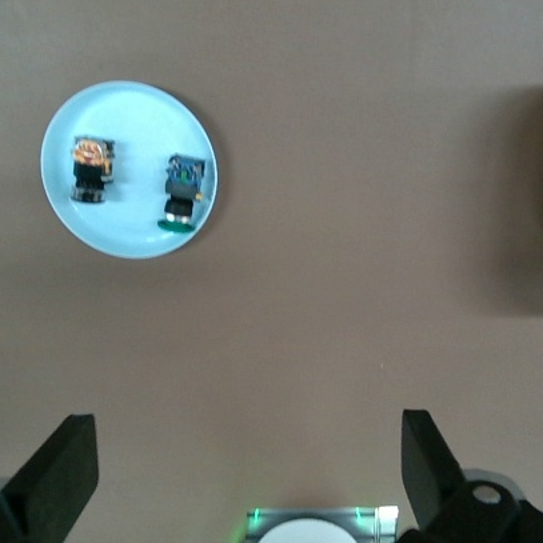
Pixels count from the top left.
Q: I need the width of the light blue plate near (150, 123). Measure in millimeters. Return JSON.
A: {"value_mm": 185}
